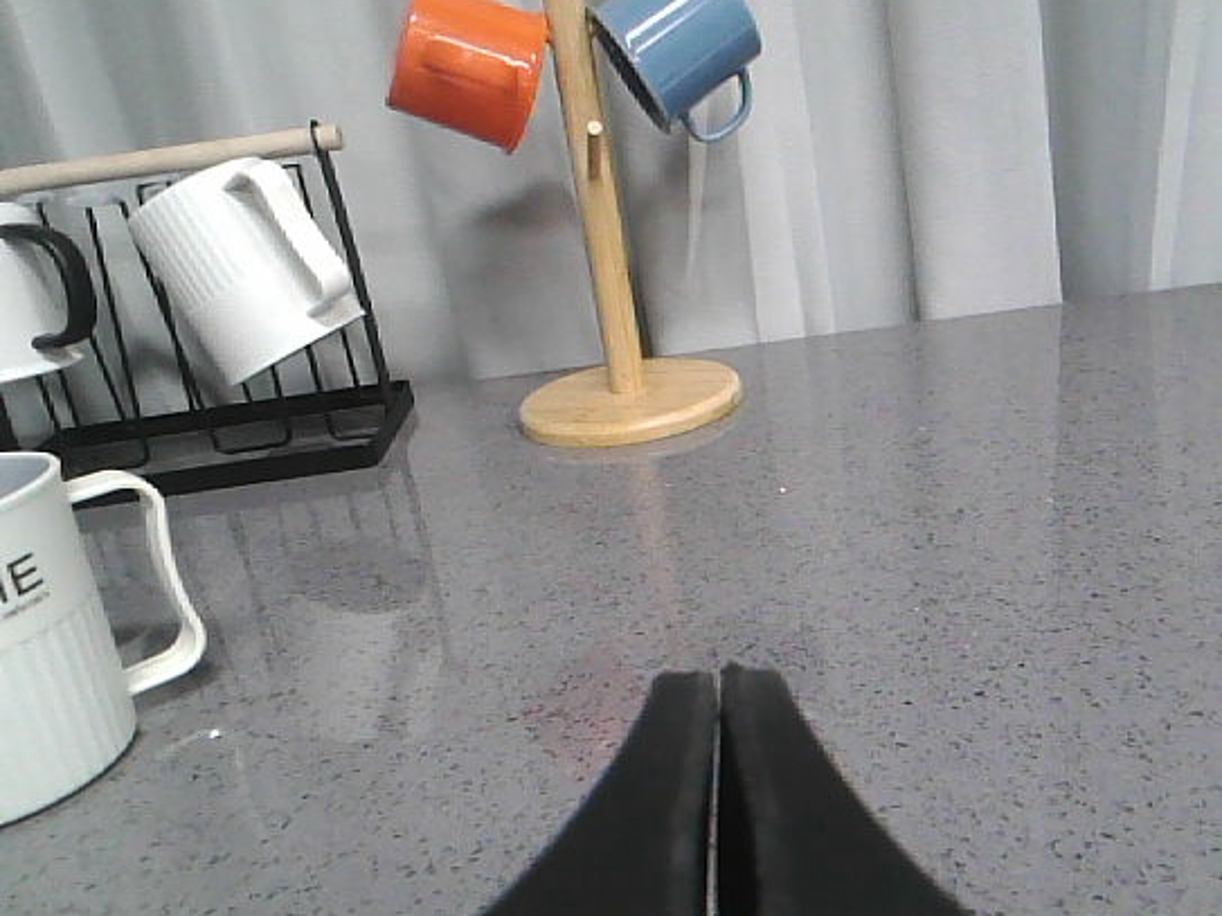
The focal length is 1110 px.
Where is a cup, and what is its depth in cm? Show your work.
Location: (57, 635)
Edge pixels: (104, 471), (104, 773)
Apparent size = 773 - 471 = 302 px
True size: about 9.9 cm
Distance = focal length * true size / apparent size = 1110 * 9.9 / 302 = 36.4 cm
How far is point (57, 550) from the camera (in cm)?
33.6
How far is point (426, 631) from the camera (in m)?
0.411
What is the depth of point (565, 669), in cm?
37.3
